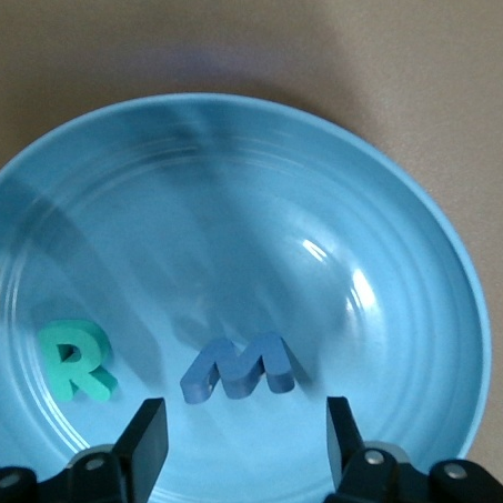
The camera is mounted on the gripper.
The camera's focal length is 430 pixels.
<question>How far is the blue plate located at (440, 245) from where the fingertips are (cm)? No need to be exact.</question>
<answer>Around 9 centimeters</answer>
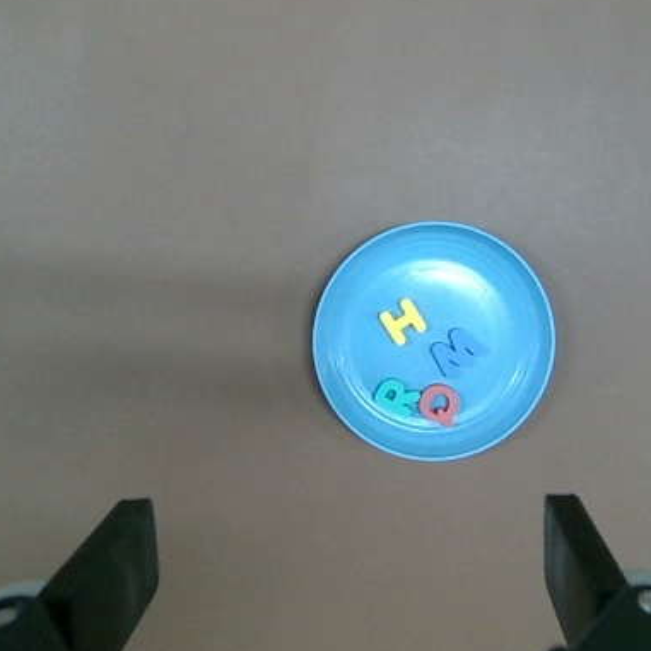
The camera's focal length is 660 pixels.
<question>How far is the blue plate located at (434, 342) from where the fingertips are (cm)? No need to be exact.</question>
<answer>Around 39 centimeters</answer>
